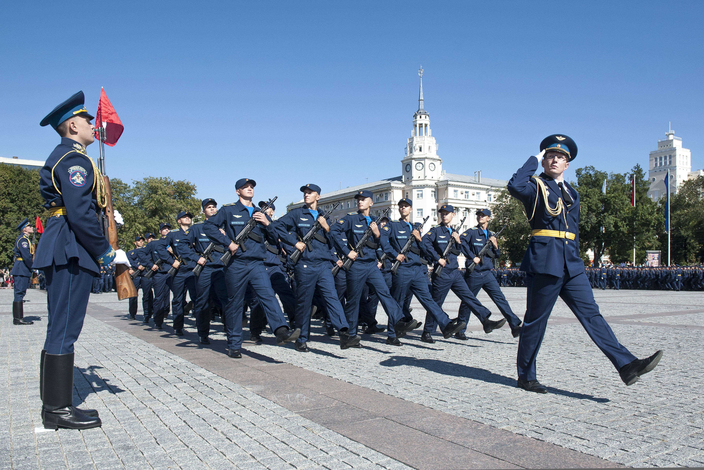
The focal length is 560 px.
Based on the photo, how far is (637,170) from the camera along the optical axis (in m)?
72.7

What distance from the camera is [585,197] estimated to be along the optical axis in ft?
206

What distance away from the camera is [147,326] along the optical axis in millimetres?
11859

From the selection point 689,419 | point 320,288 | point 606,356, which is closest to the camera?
point 689,419

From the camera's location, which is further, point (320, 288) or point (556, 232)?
point (320, 288)

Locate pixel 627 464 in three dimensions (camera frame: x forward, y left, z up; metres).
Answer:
(3.32, -1.63, -1.36)

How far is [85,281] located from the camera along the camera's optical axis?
4520mm

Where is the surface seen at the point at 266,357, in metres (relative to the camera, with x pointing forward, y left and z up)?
(7.49, 1.15, -1.64)

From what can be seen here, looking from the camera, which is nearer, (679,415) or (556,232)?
(679,415)

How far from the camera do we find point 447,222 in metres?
10.0

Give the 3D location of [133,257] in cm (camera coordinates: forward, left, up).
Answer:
(1463, 571, -58)

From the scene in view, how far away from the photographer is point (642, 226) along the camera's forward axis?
60594 mm

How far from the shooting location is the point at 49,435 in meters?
4.05

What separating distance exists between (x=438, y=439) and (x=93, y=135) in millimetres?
3746

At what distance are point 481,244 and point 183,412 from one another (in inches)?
254

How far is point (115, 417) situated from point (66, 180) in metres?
1.91

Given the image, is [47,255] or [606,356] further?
[606,356]

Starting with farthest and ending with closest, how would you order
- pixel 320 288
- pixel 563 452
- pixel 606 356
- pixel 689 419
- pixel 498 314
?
1. pixel 498 314
2. pixel 320 288
3. pixel 606 356
4. pixel 689 419
5. pixel 563 452

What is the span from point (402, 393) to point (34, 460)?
117 inches

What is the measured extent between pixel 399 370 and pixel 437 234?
3.88 metres

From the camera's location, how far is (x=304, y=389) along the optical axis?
5.42 meters

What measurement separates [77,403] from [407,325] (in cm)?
499

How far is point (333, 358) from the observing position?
289 inches
